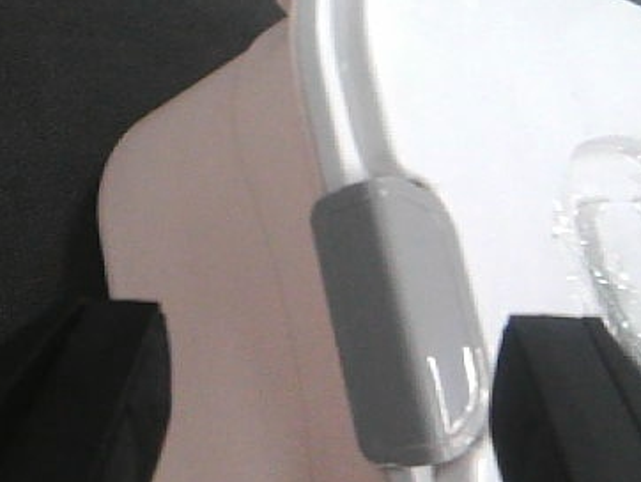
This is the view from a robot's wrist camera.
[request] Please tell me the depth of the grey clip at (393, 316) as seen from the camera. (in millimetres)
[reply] 204
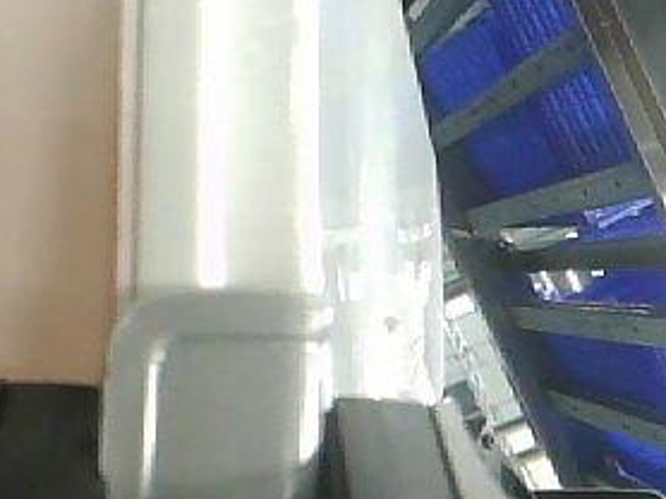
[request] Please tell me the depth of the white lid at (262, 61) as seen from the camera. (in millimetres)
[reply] 104
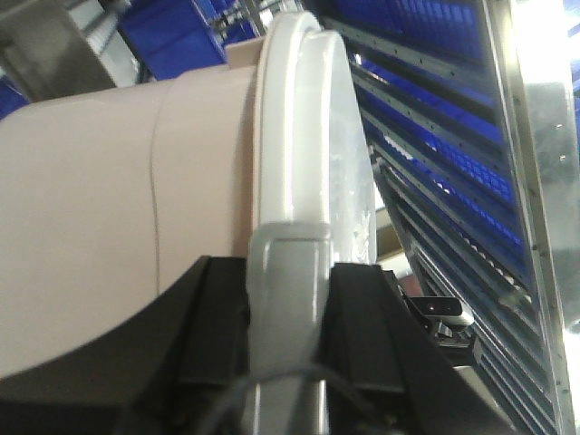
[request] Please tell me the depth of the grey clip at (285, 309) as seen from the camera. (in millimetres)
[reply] 101
